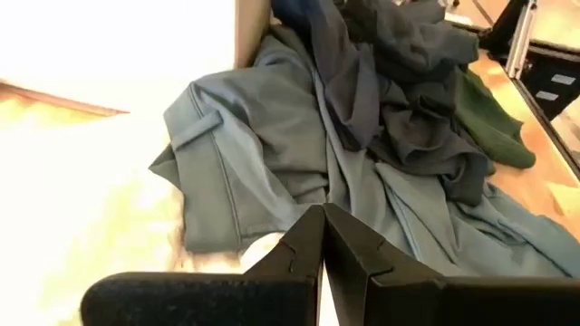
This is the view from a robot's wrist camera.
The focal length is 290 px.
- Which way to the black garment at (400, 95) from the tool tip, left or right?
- Right.
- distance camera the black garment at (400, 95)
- About 0.328 m.
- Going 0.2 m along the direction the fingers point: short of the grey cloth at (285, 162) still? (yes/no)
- No.
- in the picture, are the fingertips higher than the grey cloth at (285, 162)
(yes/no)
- No.
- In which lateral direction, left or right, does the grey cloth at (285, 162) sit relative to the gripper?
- Left.
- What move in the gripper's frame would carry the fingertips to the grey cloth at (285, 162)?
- Left: 0.017 m, then down: 0.028 m, then forward: 0.142 m.
